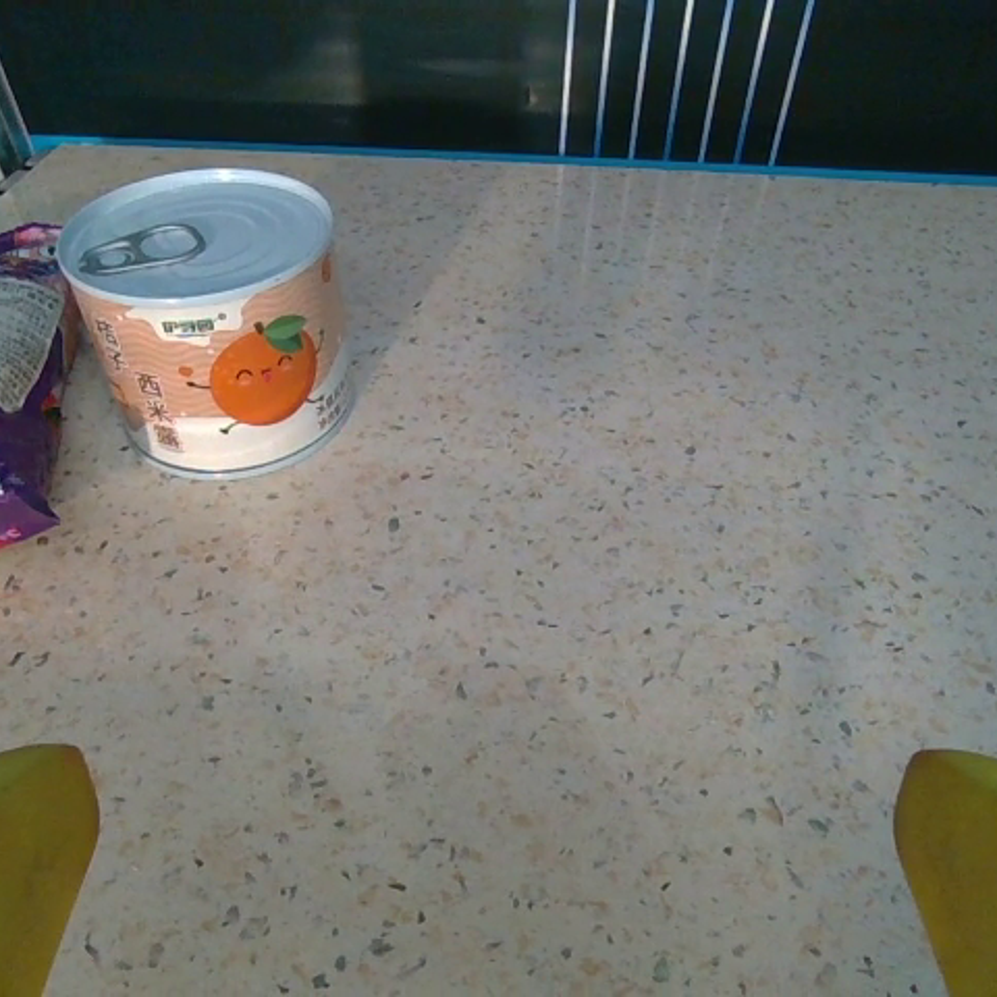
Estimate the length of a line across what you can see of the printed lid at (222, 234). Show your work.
Real span: about 7.4 cm
Edges: (58, 243), (332, 229)
Span in pixels = sqrt((332 - 58)^2 + (243 - 229)^2) = 274 px
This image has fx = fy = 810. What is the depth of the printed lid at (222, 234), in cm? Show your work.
Distance from the camera = focal length * real span / span in pixels = 810 * 7.4 / 274 = 21.9 cm
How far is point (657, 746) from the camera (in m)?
0.183
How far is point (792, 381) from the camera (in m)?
0.276
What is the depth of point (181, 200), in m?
0.238
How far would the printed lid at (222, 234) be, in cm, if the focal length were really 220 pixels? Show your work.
Distance from the camera = focal length * real span / span in pixels = 220 * 7.4 / 274 = 5.9 cm
